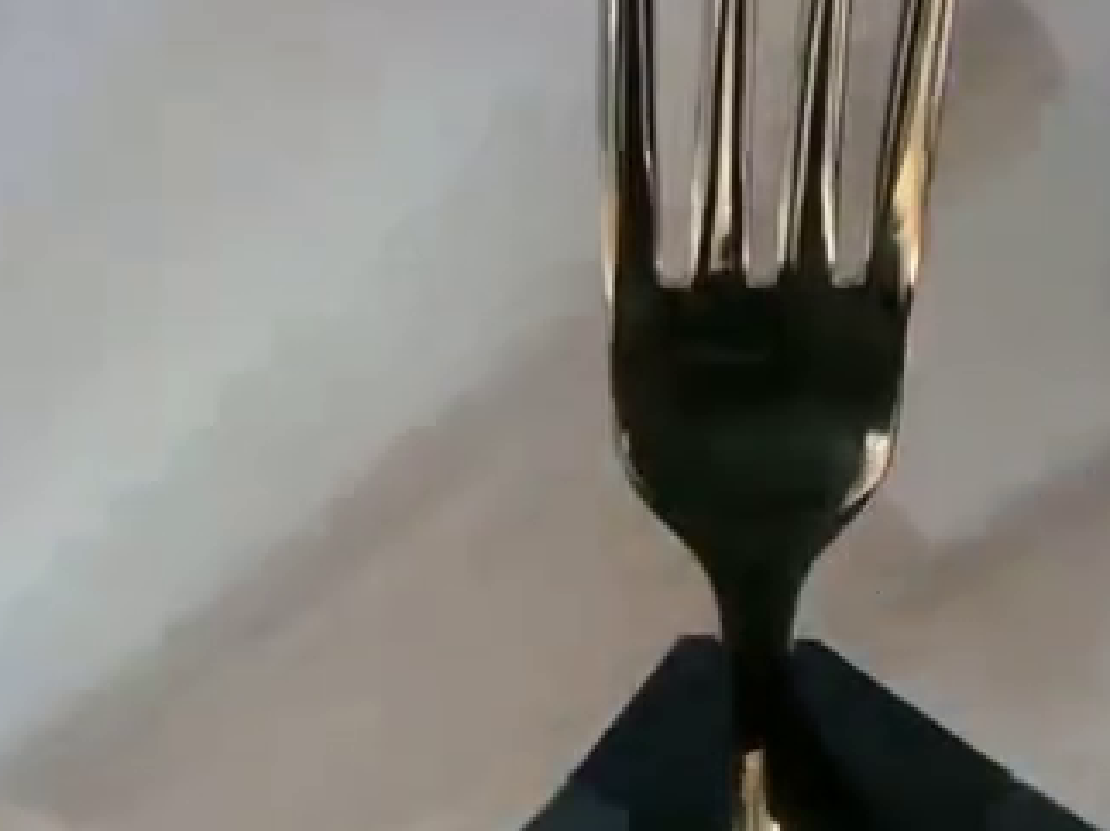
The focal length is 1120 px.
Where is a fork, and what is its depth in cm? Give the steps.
Pixel: (750, 362)
Edges: (611, 309), (906, 319)
Span in the image = √((906 − 611)² + (319 − 309)²) = 295 px
Actual span ≈ 2.7 cm
Distance = focal length × actual span ÷ span in the image = 1120 × 2.7 ÷ 295 = 10.3 cm
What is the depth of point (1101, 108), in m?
0.15
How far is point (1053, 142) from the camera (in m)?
0.15
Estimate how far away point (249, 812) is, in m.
0.23
